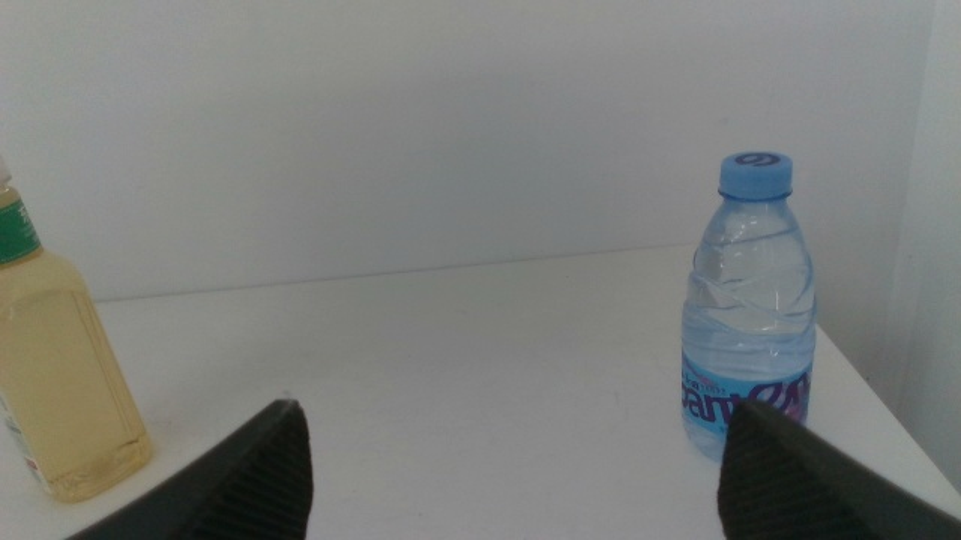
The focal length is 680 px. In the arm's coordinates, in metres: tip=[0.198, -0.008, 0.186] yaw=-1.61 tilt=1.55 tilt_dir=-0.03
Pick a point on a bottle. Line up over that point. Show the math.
Bottle: at (748, 305)
Spot straight below the gripper: below the image
Gap right in the image ~ 0.116 m
Gap up in the image ~ 0.209 m
Image right, in the arm's axes = (cos(yaw), sin(yaw)) = (cos(-1.61), sin(-1.61)) = (-0.039, -0.999)
Image up, in the arm's axes = (-sin(yaw), cos(yaw)) = (0.999, -0.039)
Move = gap right * image right + gap up * image up = 0.116 * (-0.039, -0.999) + 0.209 * (0.999, -0.039) = (0.204, -0.124) m
Target = tip + move = (0.198, -0.008) + (0.204, -0.124) = (0.402, -0.132) m
Distance to move = sqrt(0.204**2 + (-0.124)**2) = 0.239 m
Lined up before moving (within 0.02 m)? 0.239 >= 0.02, so no
